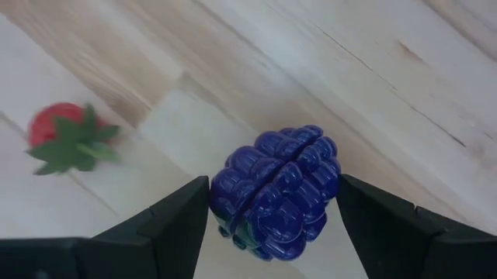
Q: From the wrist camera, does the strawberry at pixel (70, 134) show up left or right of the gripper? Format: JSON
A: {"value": "left"}
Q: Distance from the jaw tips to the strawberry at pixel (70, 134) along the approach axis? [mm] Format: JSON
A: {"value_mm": 12}
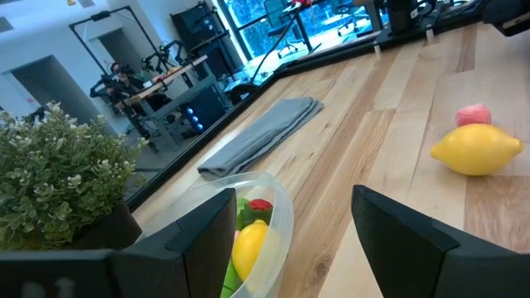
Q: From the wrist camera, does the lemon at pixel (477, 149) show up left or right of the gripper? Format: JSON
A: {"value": "right"}
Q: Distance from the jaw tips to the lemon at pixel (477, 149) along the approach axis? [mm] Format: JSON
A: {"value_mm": 111}
